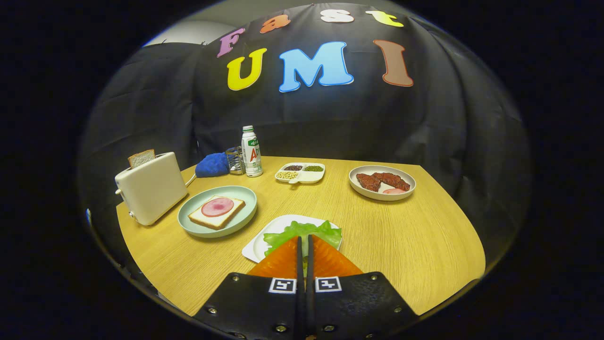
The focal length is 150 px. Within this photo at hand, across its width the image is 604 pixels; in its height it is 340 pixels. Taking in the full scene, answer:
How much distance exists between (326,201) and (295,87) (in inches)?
22.55

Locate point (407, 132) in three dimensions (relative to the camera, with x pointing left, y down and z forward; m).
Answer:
(-0.415, -0.204, 0.513)

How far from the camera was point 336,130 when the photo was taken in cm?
61.5

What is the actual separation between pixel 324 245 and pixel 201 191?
1.616 ft

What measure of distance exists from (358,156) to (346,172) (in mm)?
155

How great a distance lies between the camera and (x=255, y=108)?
692 millimetres

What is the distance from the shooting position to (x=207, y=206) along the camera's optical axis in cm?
31.1

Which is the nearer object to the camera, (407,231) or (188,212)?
(407,231)

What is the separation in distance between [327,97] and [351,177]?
39.7 cm

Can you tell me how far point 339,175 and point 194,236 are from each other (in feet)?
1.53

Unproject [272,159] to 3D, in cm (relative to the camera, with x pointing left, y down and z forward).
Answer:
(16.1, -9.4, 73.1)

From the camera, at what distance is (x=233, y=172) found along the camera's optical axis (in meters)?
0.57

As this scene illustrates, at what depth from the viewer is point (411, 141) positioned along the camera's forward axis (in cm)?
52.0

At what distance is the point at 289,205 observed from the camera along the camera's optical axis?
36.0 cm

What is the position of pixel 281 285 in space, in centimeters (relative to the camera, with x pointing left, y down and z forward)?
(1.3, 6.5, 6.0)

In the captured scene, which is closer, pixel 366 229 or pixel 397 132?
pixel 366 229

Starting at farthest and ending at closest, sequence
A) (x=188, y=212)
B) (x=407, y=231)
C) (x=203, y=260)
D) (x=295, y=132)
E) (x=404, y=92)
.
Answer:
(x=295, y=132), (x=404, y=92), (x=188, y=212), (x=407, y=231), (x=203, y=260)

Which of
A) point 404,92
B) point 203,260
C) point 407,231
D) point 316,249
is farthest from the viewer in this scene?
point 404,92

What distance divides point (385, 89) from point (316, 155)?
0.46 metres

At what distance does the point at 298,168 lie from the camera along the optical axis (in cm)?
56.4

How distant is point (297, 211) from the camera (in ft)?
1.10

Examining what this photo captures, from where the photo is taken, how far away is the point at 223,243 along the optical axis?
0.759 ft
